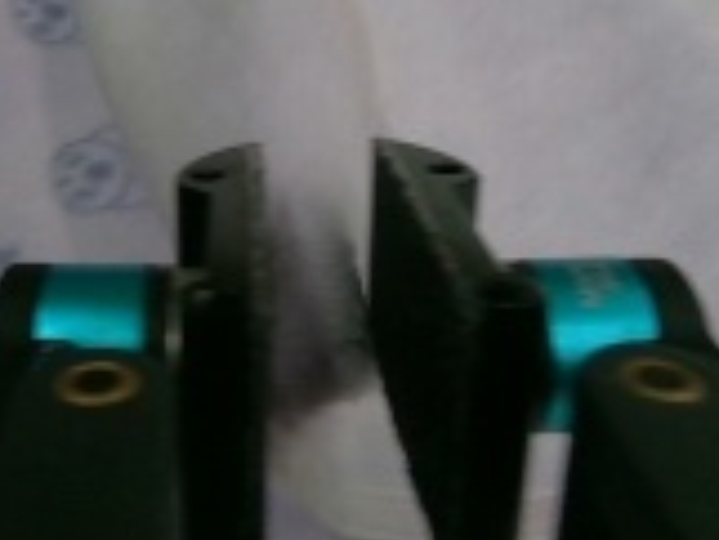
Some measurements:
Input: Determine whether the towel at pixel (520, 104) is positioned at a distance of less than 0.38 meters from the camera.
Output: yes
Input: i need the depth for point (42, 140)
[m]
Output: approx. 0.211 meters
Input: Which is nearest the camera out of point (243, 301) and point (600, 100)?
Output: point (243, 301)
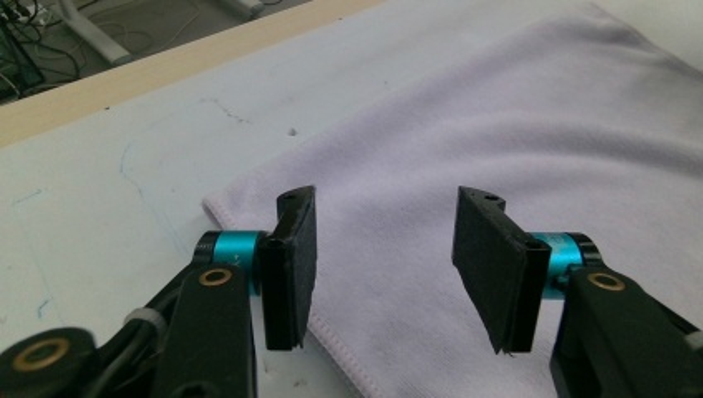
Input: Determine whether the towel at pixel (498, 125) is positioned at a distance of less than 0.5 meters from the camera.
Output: yes
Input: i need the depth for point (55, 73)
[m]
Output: approx. 1.246 meters
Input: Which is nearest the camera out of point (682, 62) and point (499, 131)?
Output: point (499, 131)
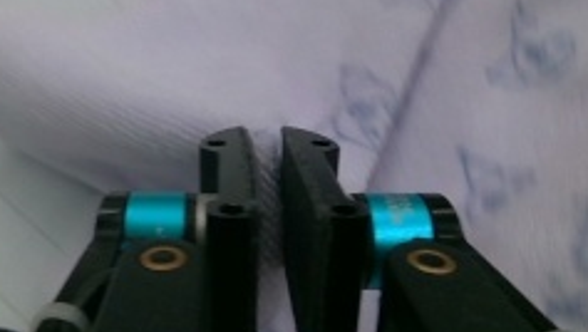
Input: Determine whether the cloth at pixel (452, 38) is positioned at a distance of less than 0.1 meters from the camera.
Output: no
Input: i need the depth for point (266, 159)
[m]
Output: approx. 0.101 meters
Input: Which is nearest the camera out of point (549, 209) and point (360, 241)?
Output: point (360, 241)
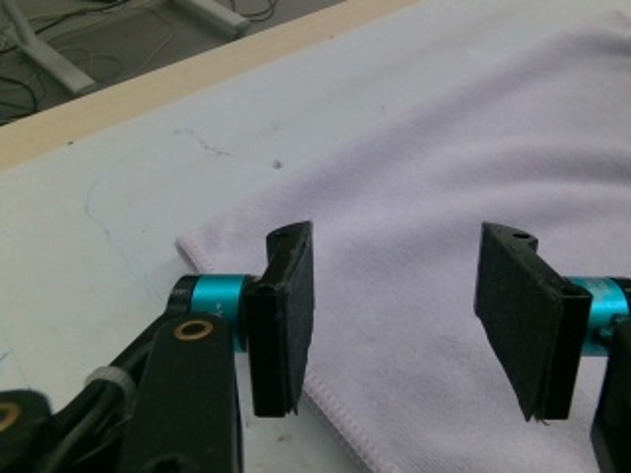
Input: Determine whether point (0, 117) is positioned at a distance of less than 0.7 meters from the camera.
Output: no
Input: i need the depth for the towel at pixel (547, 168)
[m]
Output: approx. 0.234 meters
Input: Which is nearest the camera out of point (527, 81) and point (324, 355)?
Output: point (324, 355)
